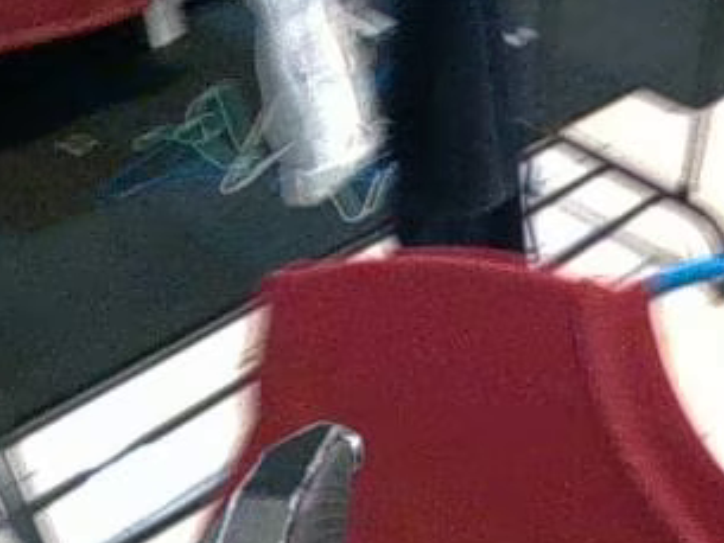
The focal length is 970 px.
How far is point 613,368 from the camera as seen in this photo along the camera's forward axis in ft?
0.793

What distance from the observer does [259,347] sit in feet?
1.113

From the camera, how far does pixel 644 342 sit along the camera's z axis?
0.241 meters

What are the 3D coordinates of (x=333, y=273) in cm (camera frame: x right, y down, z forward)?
(-0.8, 0.1, 30.9)

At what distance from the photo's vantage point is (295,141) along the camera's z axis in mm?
700

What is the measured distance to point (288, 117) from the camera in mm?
698

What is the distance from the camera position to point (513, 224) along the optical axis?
862mm

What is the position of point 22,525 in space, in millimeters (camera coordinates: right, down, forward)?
(-295, 224, 872)

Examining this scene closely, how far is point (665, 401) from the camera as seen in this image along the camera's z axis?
0.235 metres

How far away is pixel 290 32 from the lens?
2.247 ft

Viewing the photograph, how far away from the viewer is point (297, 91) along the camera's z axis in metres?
0.691
